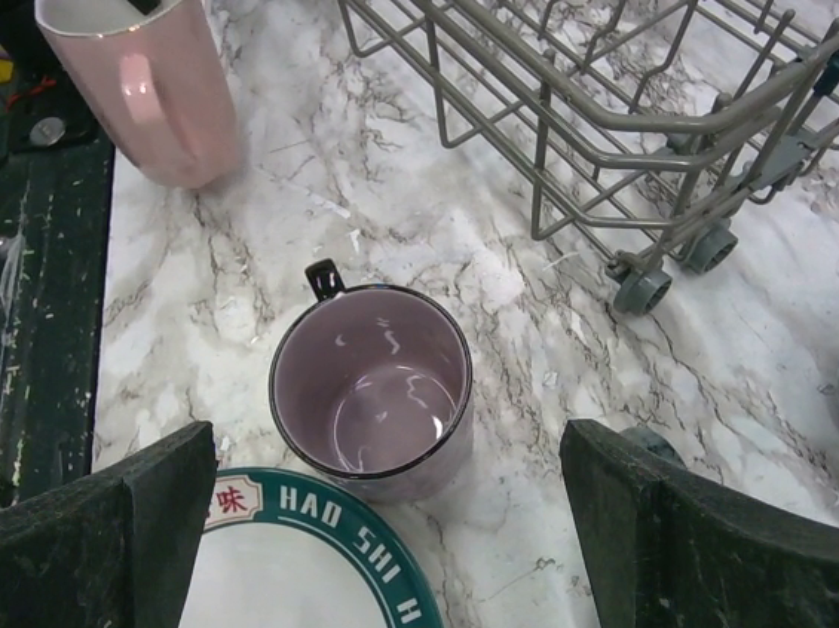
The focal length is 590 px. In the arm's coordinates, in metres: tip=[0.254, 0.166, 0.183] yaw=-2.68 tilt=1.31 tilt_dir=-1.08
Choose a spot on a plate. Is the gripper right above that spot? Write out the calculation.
Plate: at (312, 615)
Spot straight below the gripper: (437, 529)
Error right in the image: about -0.062 m
Error up in the image: about -0.041 m
Image right, in the arm's axes = (cos(yaw), sin(yaw)) = (cos(-2.68), sin(-2.68)) = (-0.895, -0.445)
Image up, in the arm's axes = (-sin(yaw), cos(yaw)) = (0.445, -0.895)
Move = error right * image right + error up * image up = -0.062 * (-0.895, -0.445) + (-0.041) * (0.445, -0.895) = (0.037, 0.064) m
Target = tip + move = (0.254, 0.166) + (0.037, 0.064) = (0.291, 0.230) m
Distance to move = sqrt(0.037^2 + 0.064^2) = 0.074 m
Lined up (within 0.02 m)? 0.074 >= 0.02, so no
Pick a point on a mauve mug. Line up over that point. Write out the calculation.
Mauve mug: at (371, 370)
Spot straight below the gripper: (437, 529)
Error right in the image: about -0.033 m
Error up in the image: about 0.086 m
Image right, in the arm's axes = (cos(yaw), sin(yaw)) = (cos(-2.68), sin(-2.68)) = (-0.895, -0.445)
Image up, in the arm's axes = (-sin(yaw), cos(yaw)) = (0.445, -0.895)
Move = error right * image right + error up * image up = -0.033 * (-0.895, -0.445) + 0.086 * (0.445, -0.895) = (0.068, -0.062) m
Target = tip + move = (0.254, 0.166) + (0.068, -0.062) = (0.322, 0.104) m
Distance to move = sqrt(0.068^2 + (-0.062)^2) = 0.092 m
Lined up to begin with (within 0.02 m)? 0.092 >= 0.02, so no
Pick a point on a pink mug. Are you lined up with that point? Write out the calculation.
Pink mug: at (147, 73)
Spot straight below the gripper: (437, 529)
Error right in the image: about -0.132 m
Error up in the image: about 0.209 m
Image right, in the arm's axes = (cos(yaw), sin(yaw)) = (cos(-2.68), sin(-2.68)) = (-0.895, -0.445)
Image up, in the arm's axes = (-sin(yaw), cos(yaw)) = (0.445, -0.895)
Move = error right * image right + error up * image up = -0.132 * (-0.895, -0.445) + 0.209 * (0.445, -0.895) = (0.211, -0.128) m
Target = tip + move = (0.254, 0.166) + (0.211, -0.128) = (0.465, 0.038) m
Distance to move = sqrt(0.211^2 + (-0.128)^2) = 0.247 m
Lined up (within 0.02 m)? 0.247 >= 0.02, so no
